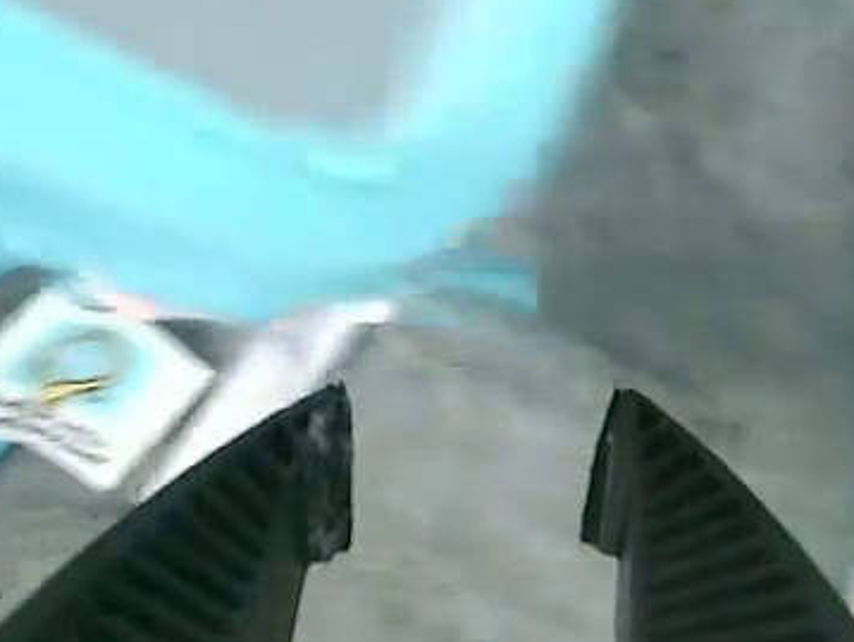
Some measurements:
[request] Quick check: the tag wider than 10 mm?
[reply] Yes.
